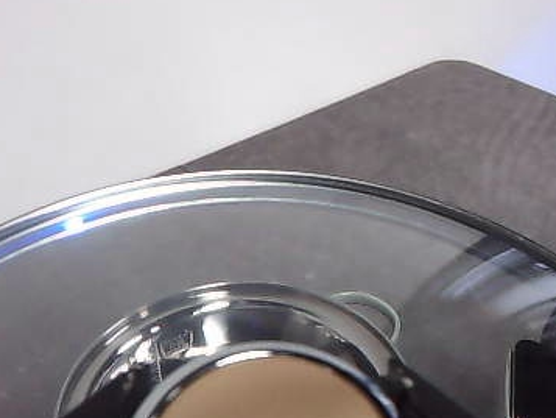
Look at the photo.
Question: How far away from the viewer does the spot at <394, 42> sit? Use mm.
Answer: about 1155 millimeters

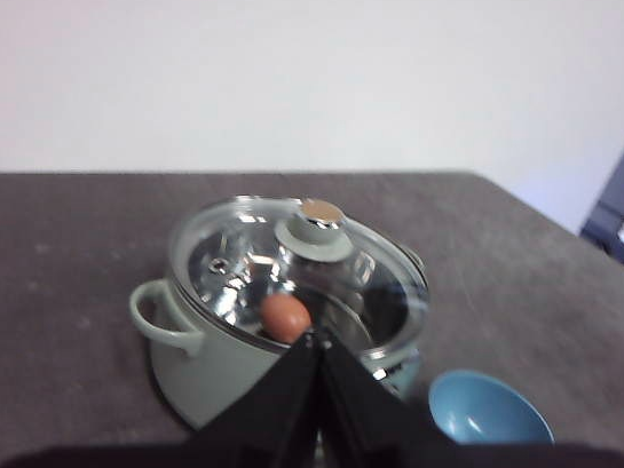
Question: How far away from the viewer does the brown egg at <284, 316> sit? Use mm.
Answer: about 522 millimeters

